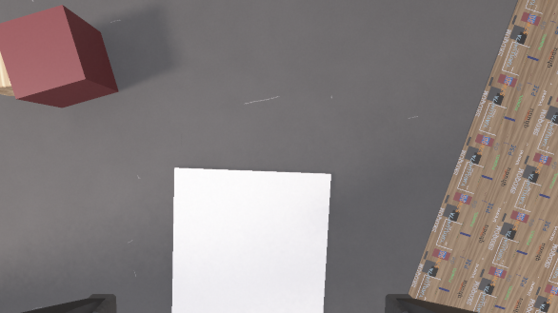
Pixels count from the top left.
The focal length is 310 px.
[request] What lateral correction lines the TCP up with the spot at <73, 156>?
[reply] That's 12.2 cm left.
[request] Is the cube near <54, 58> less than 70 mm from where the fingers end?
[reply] No
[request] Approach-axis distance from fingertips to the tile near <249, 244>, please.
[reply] That'd be 8.7 cm.
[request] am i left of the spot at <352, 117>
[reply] Yes
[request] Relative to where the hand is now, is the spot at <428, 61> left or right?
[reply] Easy: right.
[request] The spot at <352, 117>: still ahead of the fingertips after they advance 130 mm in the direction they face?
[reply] No
